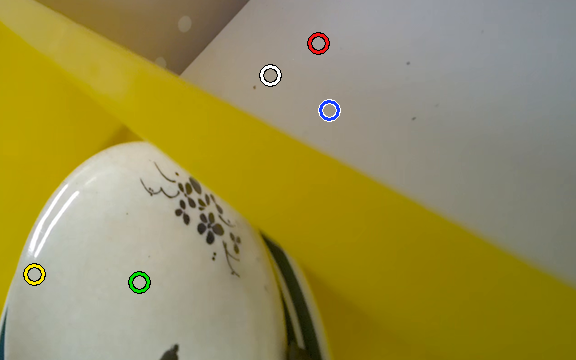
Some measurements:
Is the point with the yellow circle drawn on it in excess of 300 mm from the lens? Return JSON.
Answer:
{"estimate": false}
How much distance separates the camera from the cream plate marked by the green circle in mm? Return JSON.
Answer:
{"estimate_mm": 123}
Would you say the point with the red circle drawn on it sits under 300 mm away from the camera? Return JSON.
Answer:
{"estimate": true}
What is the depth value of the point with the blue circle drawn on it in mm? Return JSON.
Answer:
{"estimate_mm": 146}
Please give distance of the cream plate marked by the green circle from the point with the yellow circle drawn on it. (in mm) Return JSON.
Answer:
{"estimate_mm": 67}
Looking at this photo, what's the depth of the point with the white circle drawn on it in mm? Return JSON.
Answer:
{"estimate_mm": 163}
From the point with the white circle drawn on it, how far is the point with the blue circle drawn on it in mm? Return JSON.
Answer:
{"estimate_mm": 39}
